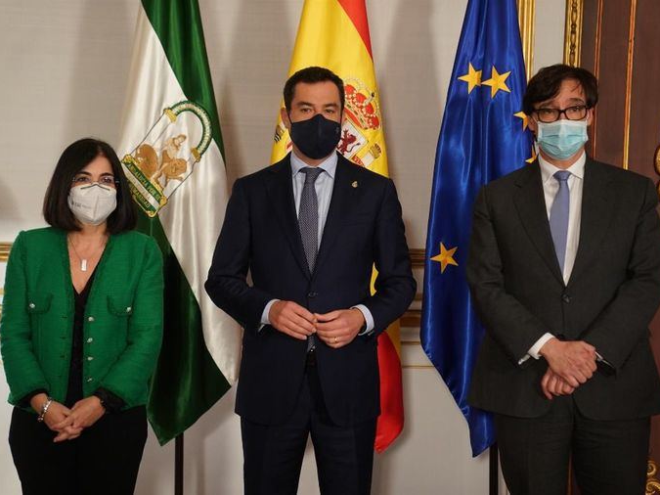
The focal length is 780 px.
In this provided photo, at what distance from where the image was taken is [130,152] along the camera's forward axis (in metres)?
2.93

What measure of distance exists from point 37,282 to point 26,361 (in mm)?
226

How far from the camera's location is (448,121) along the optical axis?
3.03 metres

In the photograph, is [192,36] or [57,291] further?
[192,36]

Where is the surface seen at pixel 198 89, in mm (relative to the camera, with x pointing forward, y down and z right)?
(3001, -612, -508)

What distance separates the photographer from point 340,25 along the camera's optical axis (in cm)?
302

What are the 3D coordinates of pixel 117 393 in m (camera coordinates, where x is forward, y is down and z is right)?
(2.14, 0.40, -0.59)

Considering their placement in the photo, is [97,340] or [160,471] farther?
[160,471]

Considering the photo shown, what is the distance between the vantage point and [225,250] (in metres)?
2.30

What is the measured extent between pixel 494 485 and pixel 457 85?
5.17 feet

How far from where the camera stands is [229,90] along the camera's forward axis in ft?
11.1

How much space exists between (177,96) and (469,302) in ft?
4.53

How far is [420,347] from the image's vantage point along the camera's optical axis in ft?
11.4

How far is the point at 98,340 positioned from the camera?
2.17m

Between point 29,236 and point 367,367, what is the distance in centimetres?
106

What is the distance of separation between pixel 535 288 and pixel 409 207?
1319 millimetres

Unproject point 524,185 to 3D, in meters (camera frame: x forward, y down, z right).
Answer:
(2.29, -0.18, 0.57)

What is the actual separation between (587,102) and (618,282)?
1.74 feet

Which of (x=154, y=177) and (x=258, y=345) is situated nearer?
(x=258, y=345)

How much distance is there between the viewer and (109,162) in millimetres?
2325

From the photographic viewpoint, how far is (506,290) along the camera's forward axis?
7.41 feet
